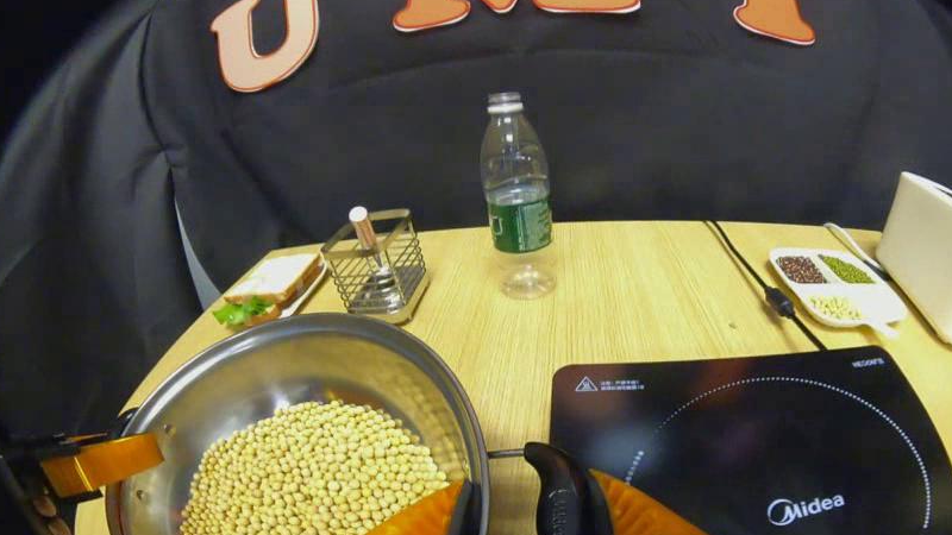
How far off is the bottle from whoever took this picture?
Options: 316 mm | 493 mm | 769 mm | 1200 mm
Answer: 316 mm
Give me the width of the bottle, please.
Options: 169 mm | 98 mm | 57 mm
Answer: 57 mm
